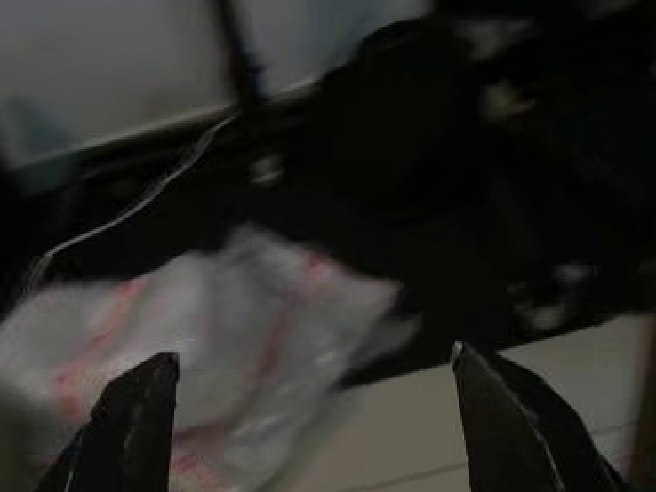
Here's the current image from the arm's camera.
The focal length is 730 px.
Find the depth of the point at <79, 336>. I need it in cm.
approximately 97.1 centimetres
Find the depth of the point at <500, 396>. I need it in cm.
approximately 9.8 centimetres
Which one's further back, the point at <322, 416> or the point at <521, 395>?
the point at <322, 416>
Report the depth value at the point at <208, 270>. I need it in cm.
approximately 99.3 centimetres
Let me know the depth of the point at <169, 267>. I need it in cm.
approximately 100.0 centimetres
Range to the point at <313, 396> in cm?
approximately 103.1 centimetres
